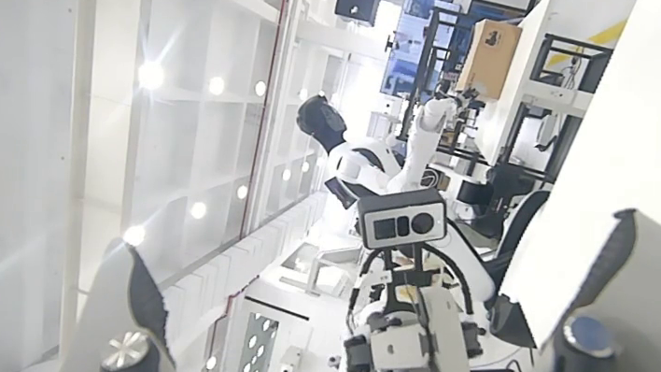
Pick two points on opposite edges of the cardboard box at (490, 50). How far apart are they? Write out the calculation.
Real size ≈ 27.5 cm
Opposite edges: (478, 92), (500, 21)
Size in the image = √((500 - 478)² + (92 - 21)²) = 74 px
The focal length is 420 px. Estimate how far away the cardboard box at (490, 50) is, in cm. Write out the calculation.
Distance from the camera = focal length × real size / size in the image = 420 × 27.5 / 74 = 156.1 cm
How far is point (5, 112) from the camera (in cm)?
356.0
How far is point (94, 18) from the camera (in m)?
3.849
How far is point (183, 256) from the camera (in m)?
5.628
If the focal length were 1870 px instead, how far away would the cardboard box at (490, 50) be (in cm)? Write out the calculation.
Distance from the camera = focal length × real size / size in the image = 1870 × 27.5 / 74 = 694.9 cm
